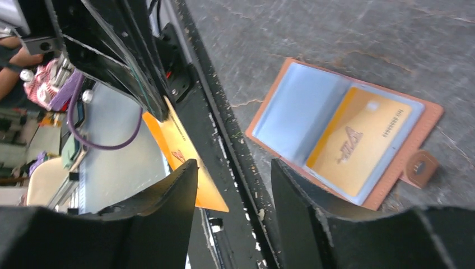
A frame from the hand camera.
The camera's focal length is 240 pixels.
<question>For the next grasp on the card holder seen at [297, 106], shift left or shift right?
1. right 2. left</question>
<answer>1</answer>
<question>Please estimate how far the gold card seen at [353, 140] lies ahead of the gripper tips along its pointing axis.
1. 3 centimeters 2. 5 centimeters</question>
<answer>2</answer>
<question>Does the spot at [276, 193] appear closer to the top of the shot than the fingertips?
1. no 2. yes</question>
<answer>1</answer>
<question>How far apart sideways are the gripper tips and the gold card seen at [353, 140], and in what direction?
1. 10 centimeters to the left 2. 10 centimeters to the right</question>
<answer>2</answer>
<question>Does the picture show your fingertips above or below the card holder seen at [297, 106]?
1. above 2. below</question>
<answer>2</answer>
